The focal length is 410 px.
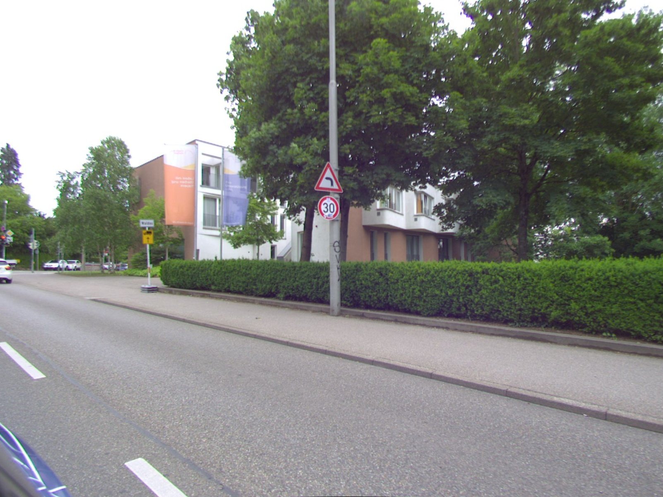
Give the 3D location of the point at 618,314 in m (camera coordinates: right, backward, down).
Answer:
(4.78, -6.66, 1.08)

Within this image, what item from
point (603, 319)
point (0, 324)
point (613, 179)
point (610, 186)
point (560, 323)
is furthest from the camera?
point (610, 186)

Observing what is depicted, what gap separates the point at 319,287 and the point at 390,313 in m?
2.56

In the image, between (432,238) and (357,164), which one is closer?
(357,164)

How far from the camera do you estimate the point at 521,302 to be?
7745mm

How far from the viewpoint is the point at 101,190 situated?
3456 cm

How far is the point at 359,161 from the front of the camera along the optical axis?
12545 millimetres

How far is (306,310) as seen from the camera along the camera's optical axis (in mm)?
11546

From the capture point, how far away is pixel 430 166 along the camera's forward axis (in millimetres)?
12555

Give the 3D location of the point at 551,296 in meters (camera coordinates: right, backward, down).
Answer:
(4.04, -7.39, 0.86)

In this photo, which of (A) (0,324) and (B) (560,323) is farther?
(A) (0,324)

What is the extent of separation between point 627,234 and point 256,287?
96.9 feet

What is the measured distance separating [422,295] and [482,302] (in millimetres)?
1423

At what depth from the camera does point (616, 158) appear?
569 inches

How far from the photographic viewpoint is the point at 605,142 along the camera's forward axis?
1161 cm

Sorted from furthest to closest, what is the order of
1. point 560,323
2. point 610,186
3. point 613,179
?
point 610,186, point 613,179, point 560,323

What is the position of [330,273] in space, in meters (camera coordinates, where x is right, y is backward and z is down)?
(-0.03, -11.53, 0.68)

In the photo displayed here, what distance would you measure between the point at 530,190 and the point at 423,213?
14.6 m

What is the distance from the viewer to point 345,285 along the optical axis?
1099cm

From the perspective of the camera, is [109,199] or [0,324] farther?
[109,199]

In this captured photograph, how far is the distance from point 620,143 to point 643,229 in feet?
75.1

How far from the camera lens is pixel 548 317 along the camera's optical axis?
25.0 feet

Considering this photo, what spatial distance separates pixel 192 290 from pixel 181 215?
4.70m
